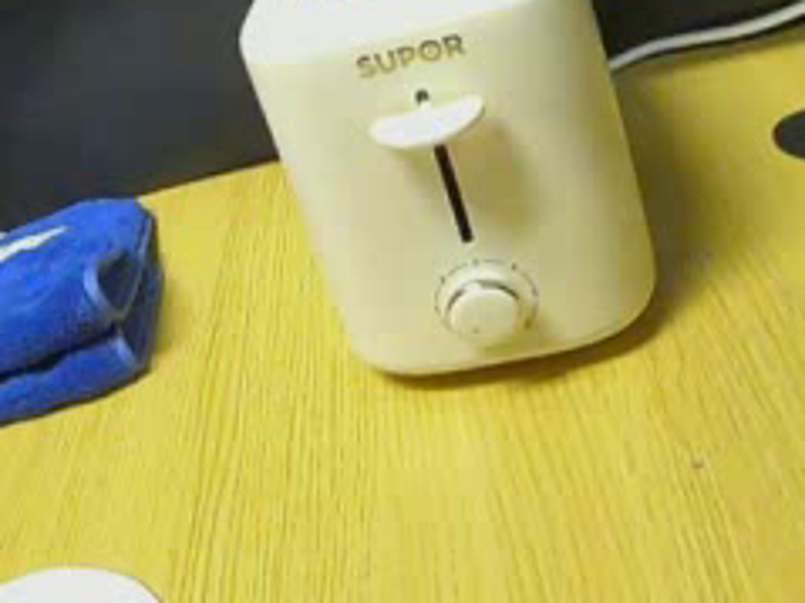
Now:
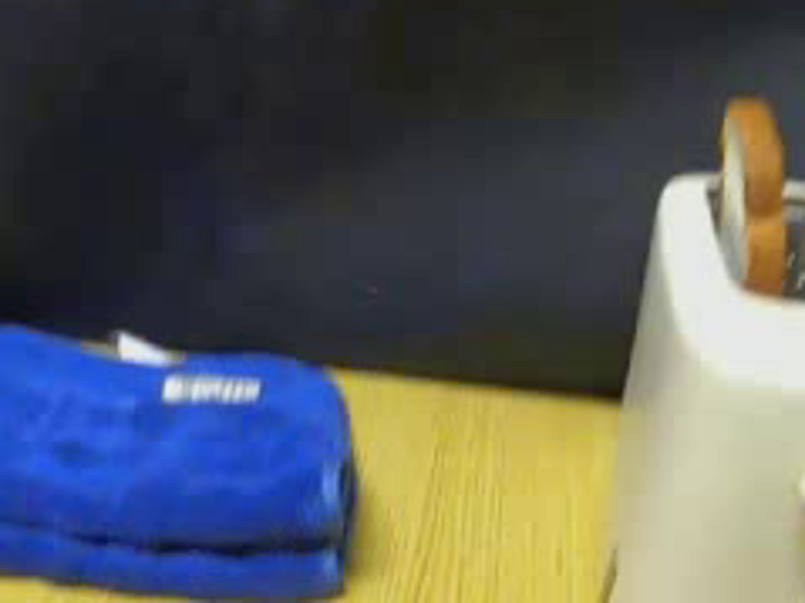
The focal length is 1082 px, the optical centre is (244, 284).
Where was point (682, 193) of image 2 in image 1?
out of view
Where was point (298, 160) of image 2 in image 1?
[26, 38]
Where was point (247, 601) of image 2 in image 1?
[71, 402]
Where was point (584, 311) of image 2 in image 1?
hidden
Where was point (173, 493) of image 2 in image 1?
out of view
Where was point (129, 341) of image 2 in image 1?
out of view
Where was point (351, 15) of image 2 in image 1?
out of view
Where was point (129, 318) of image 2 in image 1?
out of view
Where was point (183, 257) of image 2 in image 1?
out of view
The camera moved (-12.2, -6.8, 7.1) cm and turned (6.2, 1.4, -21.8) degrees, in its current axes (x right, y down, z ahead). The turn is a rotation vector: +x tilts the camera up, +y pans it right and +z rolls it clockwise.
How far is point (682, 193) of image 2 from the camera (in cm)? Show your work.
Match in image 1: out of view, so can't triangulate
Estimated depth ~ 45.3 cm
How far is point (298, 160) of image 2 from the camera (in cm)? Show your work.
Match in image 1: (26, 38)
Lens distortion: too large to triangulate
Estimated depth ~ 60.8 cm
